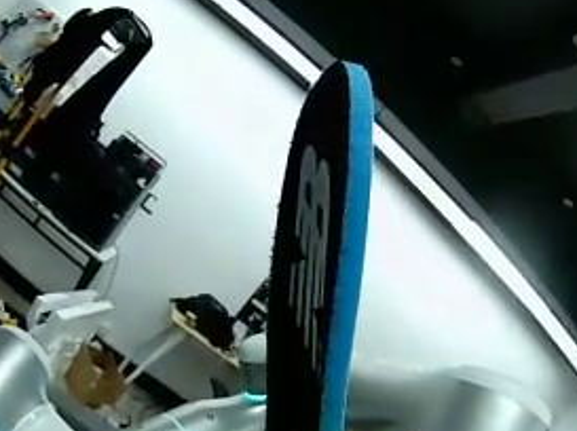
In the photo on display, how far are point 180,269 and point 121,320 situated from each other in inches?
22.07

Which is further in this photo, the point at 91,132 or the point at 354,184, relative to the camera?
the point at 91,132

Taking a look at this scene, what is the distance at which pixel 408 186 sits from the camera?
11.329 ft

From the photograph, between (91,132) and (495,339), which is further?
(495,339)

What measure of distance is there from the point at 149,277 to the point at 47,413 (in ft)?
8.769

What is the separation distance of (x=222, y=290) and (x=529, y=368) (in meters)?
3.059

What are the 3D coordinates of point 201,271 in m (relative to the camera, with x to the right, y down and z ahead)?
(-0.605, 0.379, 3.051)

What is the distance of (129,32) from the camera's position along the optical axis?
2.171 meters

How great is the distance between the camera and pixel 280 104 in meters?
3.227

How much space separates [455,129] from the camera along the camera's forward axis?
3136mm

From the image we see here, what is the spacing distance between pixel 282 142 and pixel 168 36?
46.44 inches

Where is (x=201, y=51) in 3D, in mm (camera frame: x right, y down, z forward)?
(-648, -1210, 3099)

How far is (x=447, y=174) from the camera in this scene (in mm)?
3132

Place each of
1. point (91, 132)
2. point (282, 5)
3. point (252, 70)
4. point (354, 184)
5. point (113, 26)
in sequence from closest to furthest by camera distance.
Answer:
point (354, 184) → point (113, 26) → point (91, 132) → point (282, 5) → point (252, 70)

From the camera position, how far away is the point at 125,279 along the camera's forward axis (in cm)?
292.3

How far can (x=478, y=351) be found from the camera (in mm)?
3607

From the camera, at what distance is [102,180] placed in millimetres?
2538

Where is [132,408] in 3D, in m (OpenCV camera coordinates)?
(-1.057, 1.230, 2.612)

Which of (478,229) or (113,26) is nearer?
(113,26)

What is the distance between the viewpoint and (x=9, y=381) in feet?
1.215

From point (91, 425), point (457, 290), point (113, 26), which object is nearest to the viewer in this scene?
point (91, 425)

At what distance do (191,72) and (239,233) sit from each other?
1.218 m

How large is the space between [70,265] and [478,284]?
10.720 ft
